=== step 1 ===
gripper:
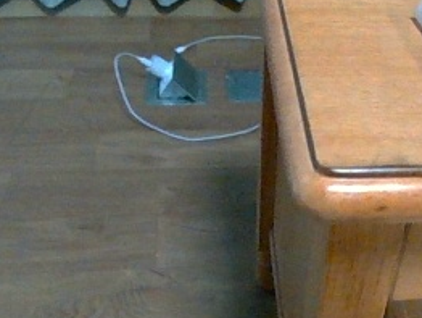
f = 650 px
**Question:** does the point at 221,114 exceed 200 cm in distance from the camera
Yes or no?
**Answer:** no

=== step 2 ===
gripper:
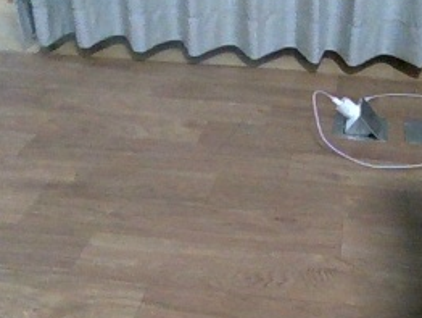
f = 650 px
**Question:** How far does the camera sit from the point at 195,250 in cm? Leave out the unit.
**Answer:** 103.7

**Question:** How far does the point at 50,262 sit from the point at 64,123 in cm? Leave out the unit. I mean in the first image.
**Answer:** 33.9

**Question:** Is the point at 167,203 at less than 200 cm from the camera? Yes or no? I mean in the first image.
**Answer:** yes

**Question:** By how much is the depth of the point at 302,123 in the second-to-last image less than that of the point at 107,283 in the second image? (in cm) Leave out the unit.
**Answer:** 67.3

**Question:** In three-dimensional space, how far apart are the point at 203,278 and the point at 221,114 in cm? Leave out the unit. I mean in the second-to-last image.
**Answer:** 40.8

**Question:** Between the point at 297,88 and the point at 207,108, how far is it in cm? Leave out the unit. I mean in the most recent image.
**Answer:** 26.0

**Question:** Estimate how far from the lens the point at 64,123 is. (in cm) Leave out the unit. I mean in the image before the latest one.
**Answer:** 120.7

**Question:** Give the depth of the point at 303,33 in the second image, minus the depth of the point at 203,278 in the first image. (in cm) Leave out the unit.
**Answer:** 78.8

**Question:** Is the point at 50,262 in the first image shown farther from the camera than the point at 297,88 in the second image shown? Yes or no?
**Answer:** no

